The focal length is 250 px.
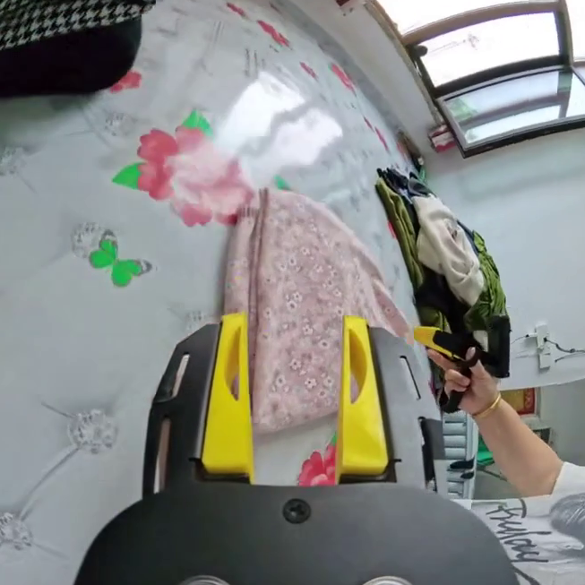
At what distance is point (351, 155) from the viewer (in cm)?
72.7

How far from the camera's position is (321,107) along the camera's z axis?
2.238ft

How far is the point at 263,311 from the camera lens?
261 mm

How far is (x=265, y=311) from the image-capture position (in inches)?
10.31

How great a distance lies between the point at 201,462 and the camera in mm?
59

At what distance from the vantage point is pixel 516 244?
1591 mm

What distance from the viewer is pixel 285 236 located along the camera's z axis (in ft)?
1.008

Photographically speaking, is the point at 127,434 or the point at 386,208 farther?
the point at 386,208

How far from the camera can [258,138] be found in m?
0.397

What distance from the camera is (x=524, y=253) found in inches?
60.66

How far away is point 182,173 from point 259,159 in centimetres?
15.4

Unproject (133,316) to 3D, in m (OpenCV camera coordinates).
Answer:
(-0.138, 0.018, 0.194)

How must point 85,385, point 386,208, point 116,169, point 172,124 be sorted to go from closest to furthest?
point 85,385 → point 116,169 → point 172,124 → point 386,208

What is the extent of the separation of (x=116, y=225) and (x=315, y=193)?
37.6 cm

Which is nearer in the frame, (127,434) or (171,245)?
(127,434)

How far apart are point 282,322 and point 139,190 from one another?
20.8cm

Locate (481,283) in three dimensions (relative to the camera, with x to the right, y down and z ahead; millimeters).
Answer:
(725, -49, 808)

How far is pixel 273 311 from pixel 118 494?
231mm

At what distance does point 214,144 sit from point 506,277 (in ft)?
7.620

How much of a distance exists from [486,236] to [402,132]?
118.3cm

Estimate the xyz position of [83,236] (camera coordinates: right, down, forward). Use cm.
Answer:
(-18.1, -5.2, 17.4)

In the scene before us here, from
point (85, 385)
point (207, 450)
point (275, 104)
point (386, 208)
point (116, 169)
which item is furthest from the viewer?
point (386, 208)

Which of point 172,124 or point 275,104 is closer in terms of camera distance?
point 172,124
